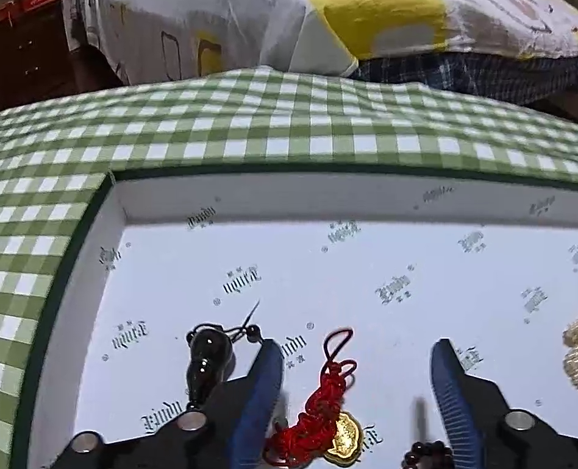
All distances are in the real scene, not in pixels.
The Euclidean distance from pixel x=179, y=298 to pixel x=452, y=217 measures 154mm.
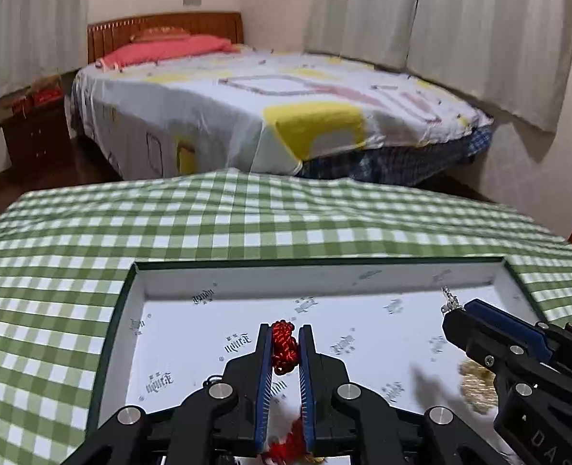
The Euclidean distance from pixel x=95, y=279 to pixel x=166, y=187 measures 159mm.
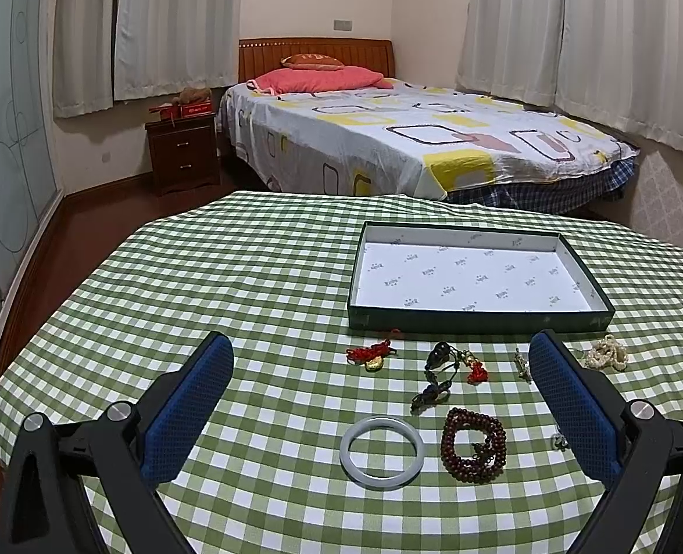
The Euclidean distance from pixel x=121, y=199 to pixel x=311, y=456 measures 2376mm.
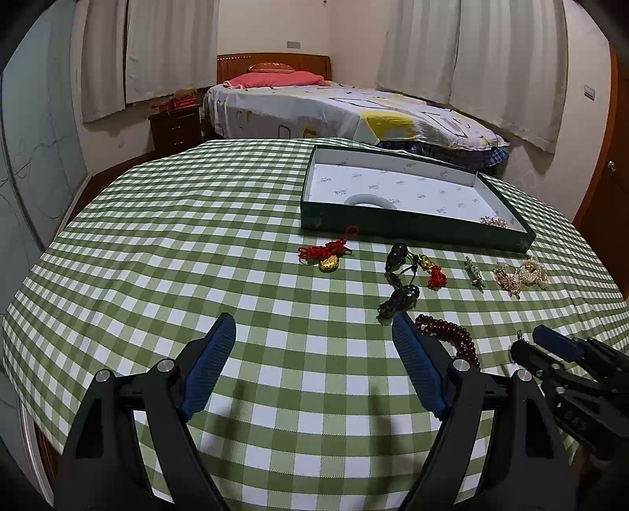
The Euclidean distance from pixel x=284, y=363 to pixel x=177, y=92 measures 2334mm.
